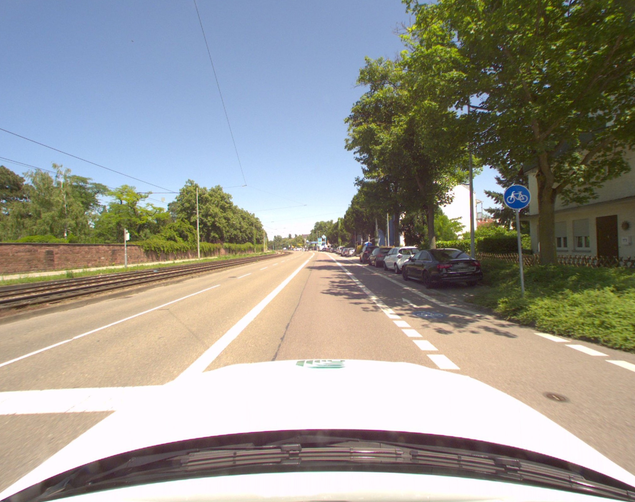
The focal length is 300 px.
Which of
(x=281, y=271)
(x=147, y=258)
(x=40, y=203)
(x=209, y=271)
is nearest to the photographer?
(x=281, y=271)

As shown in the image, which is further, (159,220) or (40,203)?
(159,220)

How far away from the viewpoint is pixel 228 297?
393 inches

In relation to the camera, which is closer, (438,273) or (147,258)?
(438,273)

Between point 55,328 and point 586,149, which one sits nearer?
point 55,328

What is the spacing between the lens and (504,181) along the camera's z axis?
37357 millimetres

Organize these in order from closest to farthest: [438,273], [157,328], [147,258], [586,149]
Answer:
[157,328], [586,149], [438,273], [147,258]

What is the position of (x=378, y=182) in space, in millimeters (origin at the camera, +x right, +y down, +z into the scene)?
(5739, -6408, 28369)

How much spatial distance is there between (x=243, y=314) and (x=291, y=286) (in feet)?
16.0

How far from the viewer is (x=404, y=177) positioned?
2029 cm

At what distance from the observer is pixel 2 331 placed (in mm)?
6528

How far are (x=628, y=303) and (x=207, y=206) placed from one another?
65551mm

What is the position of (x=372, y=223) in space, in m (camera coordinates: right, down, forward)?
(9.87, -5.01, 54.73)

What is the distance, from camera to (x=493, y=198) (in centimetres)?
3801

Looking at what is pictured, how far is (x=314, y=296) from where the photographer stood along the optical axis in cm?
976

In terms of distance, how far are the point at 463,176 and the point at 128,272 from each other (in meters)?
24.4

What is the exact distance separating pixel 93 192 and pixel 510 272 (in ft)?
294

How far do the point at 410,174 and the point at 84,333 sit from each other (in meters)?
15.8

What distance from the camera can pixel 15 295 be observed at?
39.1 ft

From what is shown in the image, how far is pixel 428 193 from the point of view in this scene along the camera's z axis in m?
18.8

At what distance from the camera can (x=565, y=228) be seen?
59.8 ft

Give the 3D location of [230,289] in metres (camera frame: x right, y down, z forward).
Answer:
(-3.40, 1.49, 11.87)

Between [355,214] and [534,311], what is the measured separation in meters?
50.1
